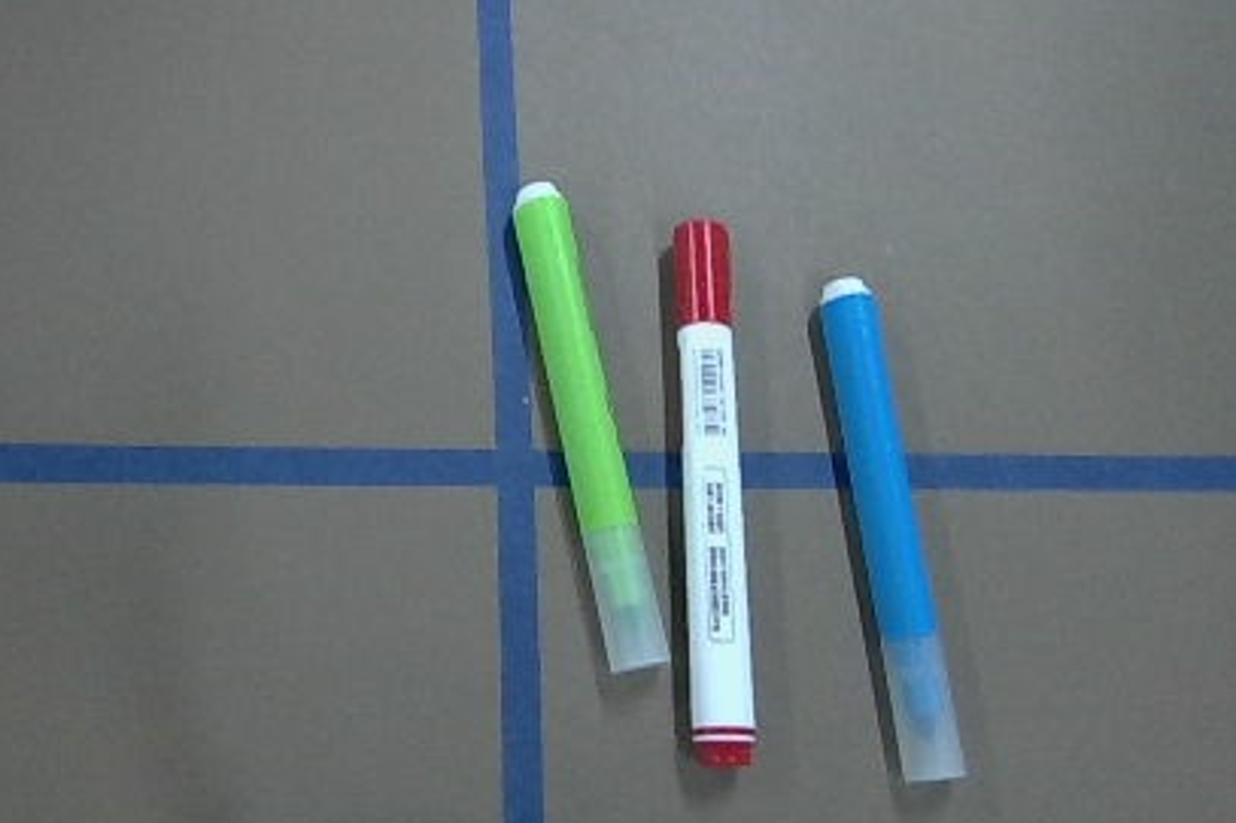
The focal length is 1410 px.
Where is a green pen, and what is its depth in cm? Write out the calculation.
Location: (554, 268)
Edge pixels: (534, 183), (640, 666)
Apparent span = √((640 − 534)² + (666 − 183)²) = 494 px
Real span ≈ 13.3 cm
Depth = focal length × real span ÷ apparent span = 1410 × 13.3 ÷ 494 = 38.0 cm
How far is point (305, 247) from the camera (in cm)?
38.9
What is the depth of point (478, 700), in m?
0.351
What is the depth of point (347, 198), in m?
0.396
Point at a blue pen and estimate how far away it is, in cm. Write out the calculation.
Location: (848, 314)
Edge pixels: (841, 278), (935, 779)
Apparent span = √((935 − 841)² + (779 − 278)²) = 510 px
Real span ≈ 13.3 cm
Depth = focal length × real span ÷ apparent span = 1410 × 13.3 ÷ 510 = 36.8 cm
